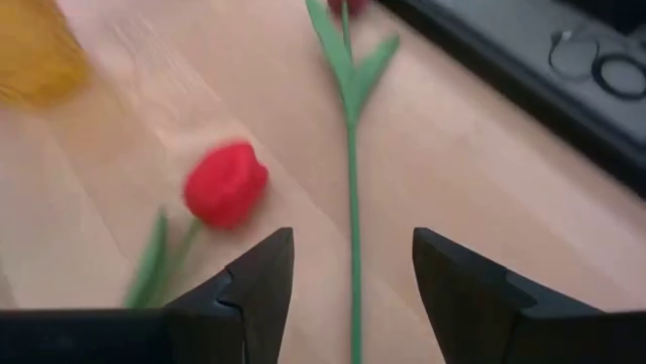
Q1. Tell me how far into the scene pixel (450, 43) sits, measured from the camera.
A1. It's 24.6 centimetres away.

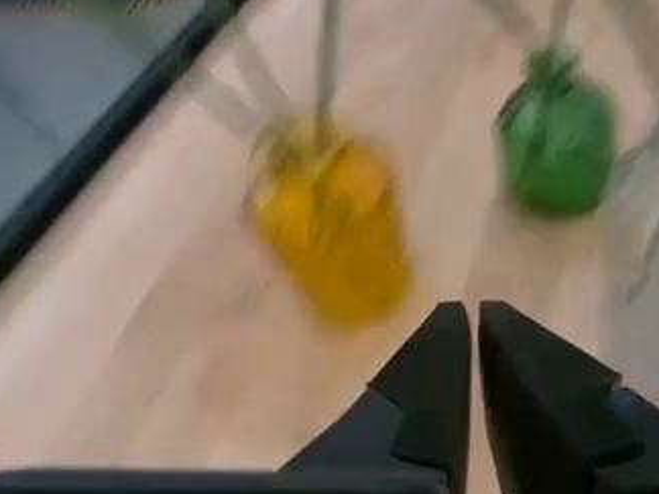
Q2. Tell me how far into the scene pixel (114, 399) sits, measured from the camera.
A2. It's 36.4 centimetres away.

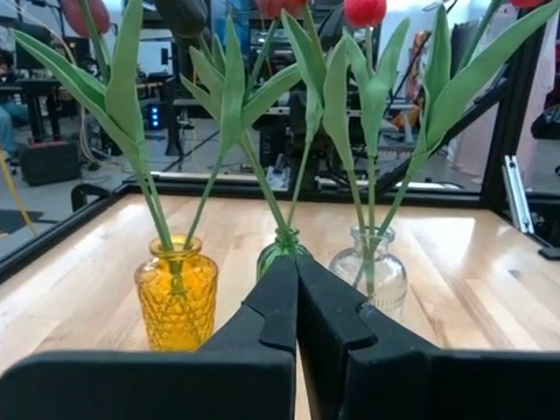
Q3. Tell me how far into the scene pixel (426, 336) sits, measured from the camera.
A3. It's 38.3 centimetres away.

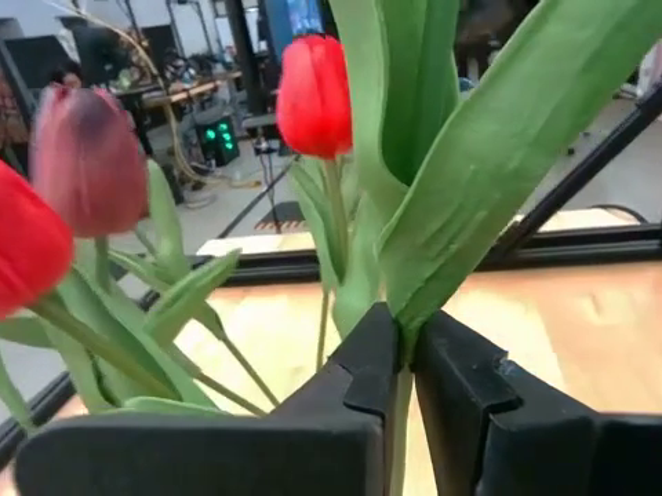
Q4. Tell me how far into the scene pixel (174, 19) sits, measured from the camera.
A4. It's 512.5 centimetres away.

